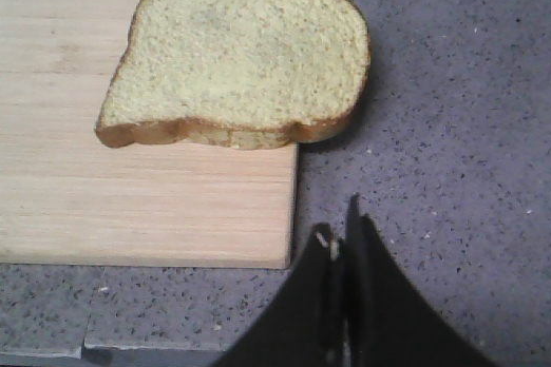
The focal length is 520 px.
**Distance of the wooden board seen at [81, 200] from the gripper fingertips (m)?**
approximately 0.199m

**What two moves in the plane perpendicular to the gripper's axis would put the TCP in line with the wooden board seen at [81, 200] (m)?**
left: 0.132m, then down: 0.061m

